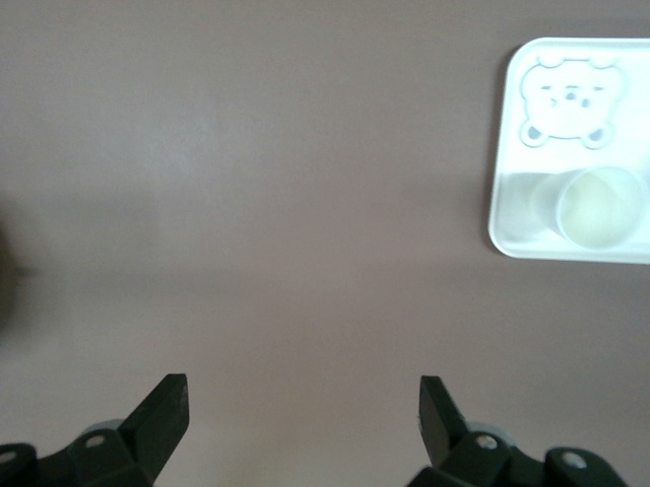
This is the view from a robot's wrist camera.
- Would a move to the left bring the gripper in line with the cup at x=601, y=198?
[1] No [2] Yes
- 1
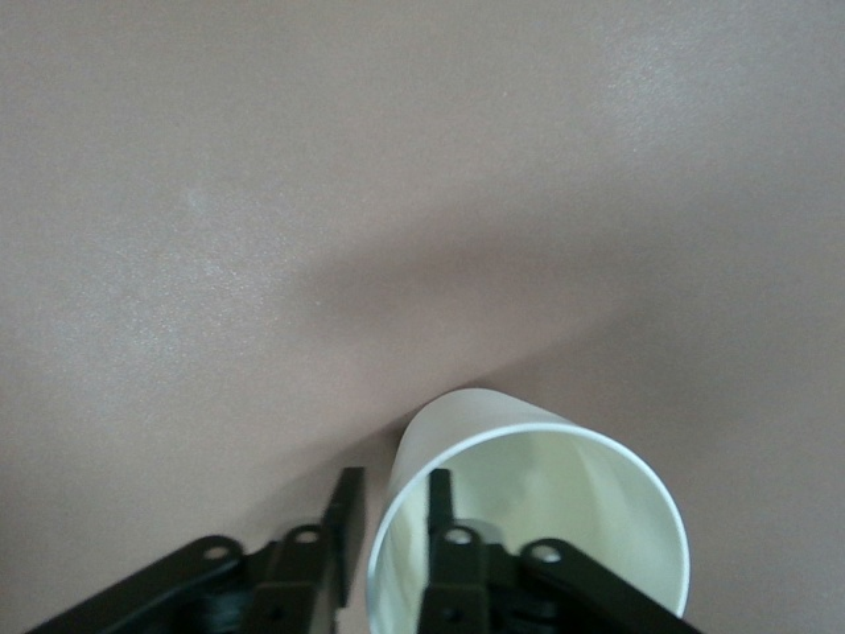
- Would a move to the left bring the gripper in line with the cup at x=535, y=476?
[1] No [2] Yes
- 1
